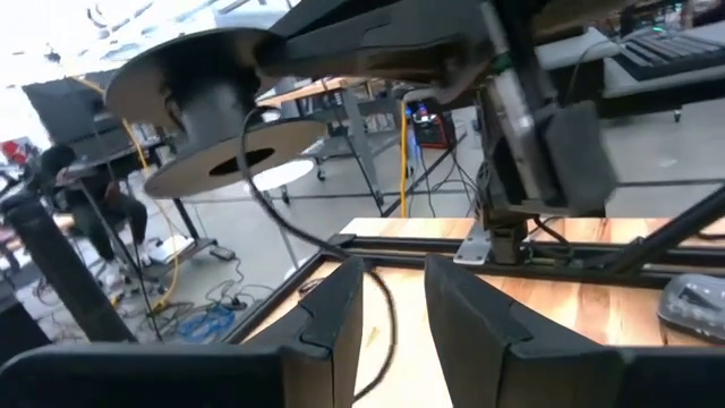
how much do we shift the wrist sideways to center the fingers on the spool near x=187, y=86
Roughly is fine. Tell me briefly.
Roughly 68 millimetres left.

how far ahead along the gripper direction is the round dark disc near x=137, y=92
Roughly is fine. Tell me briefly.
Close to 25 millimetres.

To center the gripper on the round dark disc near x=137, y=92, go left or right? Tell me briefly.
Hmm, left.

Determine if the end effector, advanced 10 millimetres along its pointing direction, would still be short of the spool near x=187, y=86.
Yes

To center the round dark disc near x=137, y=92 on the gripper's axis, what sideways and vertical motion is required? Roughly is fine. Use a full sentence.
It's 83 millimetres left and 50 millimetres up in the gripper's frame.

